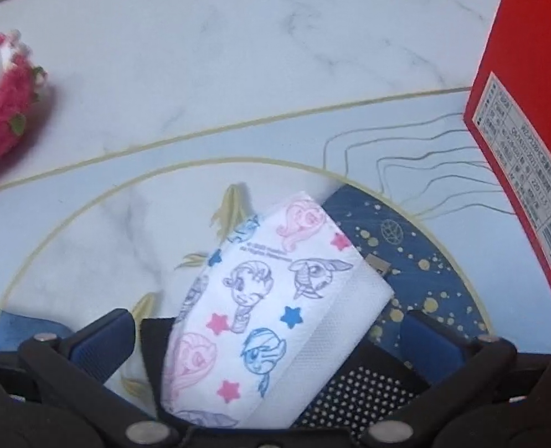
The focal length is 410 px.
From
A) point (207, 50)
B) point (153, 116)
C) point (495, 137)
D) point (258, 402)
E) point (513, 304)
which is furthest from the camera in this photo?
point (207, 50)

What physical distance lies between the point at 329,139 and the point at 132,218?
113 mm

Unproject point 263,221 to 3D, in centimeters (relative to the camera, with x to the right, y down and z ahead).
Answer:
(-0.5, -0.1, 18.8)

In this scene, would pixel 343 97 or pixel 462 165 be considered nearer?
pixel 462 165

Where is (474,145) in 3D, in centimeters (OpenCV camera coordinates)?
(11.5, -4.5, 21.7)

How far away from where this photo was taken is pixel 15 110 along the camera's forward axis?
0.672 ft

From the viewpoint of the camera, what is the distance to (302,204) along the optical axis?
190 millimetres

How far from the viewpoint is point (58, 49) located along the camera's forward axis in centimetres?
28.8

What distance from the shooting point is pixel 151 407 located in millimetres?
154

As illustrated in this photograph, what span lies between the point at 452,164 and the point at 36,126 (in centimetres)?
26.4

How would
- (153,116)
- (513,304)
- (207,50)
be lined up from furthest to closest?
1. (207,50)
2. (153,116)
3. (513,304)

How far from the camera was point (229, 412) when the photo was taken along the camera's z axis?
0.479 feet

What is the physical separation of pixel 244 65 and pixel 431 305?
188 mm

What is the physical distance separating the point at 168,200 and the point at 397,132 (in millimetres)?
131

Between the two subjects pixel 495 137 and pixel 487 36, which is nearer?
pixel 495 137

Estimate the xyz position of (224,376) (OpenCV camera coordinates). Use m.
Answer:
(-0.020, 0.059, 0.152)

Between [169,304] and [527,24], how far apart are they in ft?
0.67

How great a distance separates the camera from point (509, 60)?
165 mm

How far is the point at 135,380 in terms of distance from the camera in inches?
6.33

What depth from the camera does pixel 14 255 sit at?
0.19 metres

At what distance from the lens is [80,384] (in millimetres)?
71

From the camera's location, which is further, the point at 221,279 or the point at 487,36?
the point at 487,36

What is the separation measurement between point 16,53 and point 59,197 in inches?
3.80
